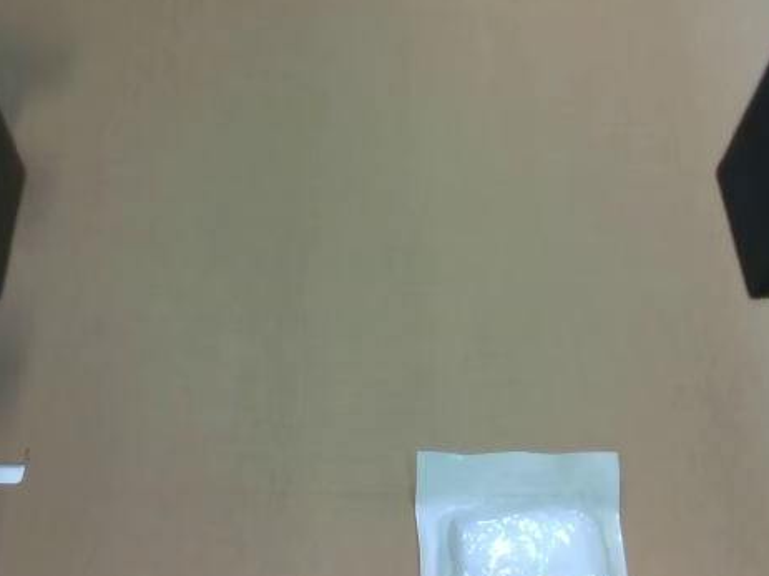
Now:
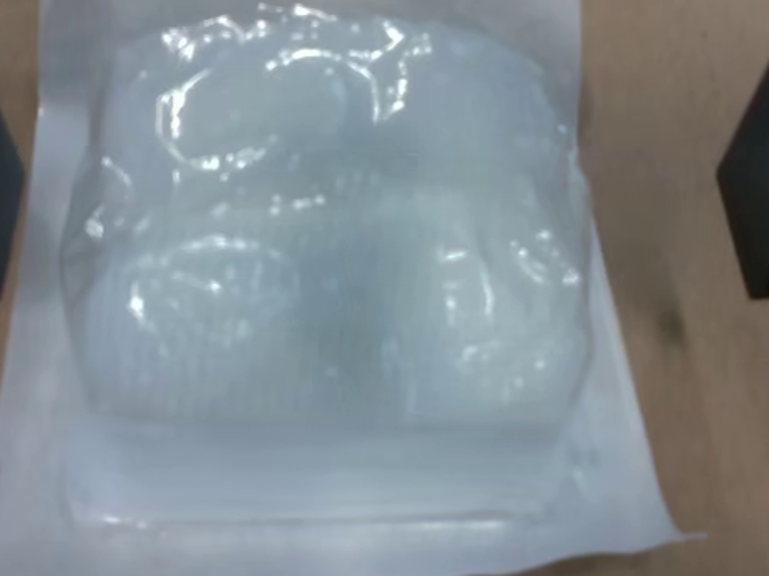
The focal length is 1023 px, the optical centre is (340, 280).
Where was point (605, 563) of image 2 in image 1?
out of view
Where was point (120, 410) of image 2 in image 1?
out of view
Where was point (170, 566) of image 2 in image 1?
out of view
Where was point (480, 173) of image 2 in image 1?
out of view
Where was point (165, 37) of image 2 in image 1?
[477, 526]
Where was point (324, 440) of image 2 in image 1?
out of view
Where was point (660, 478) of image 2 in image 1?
out of view
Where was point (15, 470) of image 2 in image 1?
out of view
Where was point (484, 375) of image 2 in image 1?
out of view
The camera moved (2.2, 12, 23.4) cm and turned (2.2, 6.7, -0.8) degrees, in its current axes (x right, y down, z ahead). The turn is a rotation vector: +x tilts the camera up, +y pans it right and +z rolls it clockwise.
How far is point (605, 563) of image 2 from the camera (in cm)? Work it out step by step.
In image 1: out of view, so can't triangulate
Depth ≈ 11.1 cm
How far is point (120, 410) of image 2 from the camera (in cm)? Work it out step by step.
In image 1: out of view, so can't triangulate
Depth ≈ 9.4 cm
